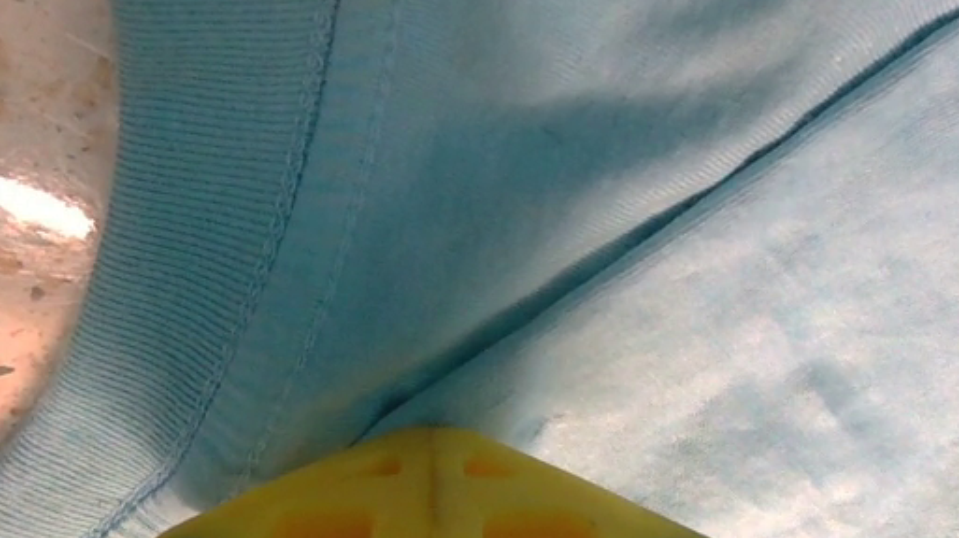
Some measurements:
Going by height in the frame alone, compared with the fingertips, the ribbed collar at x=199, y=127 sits higher.
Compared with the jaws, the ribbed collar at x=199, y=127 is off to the left.
